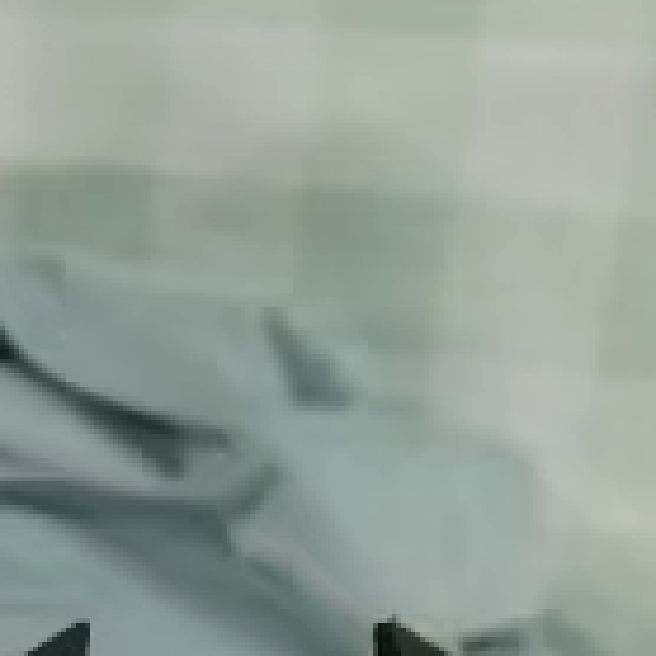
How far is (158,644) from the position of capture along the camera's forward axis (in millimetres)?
290

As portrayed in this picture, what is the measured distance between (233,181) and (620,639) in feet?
0.523

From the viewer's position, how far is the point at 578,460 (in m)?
0.287

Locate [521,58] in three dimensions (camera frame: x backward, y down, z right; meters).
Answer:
(-0.286, -0.067, 0.048)

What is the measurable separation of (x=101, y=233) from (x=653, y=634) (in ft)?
0.602

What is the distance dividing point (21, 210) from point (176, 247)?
1.85 inches

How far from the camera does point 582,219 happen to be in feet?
0.934

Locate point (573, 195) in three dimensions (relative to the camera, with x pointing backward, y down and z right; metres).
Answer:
(-0.285, -0.033, 0.061)

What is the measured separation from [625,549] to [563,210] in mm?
89

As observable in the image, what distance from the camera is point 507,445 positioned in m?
0.288

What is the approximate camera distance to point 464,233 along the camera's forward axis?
0.946 feet

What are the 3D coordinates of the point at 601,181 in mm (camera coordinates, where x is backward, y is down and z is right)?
(-284, -36, 68)

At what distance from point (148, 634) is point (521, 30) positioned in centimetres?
18.6

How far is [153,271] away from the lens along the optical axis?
0.299m

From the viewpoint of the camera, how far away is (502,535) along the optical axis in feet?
0.942

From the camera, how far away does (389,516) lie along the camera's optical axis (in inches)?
11.16

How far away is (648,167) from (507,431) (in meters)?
0.074

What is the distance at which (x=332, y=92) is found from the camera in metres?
0.292
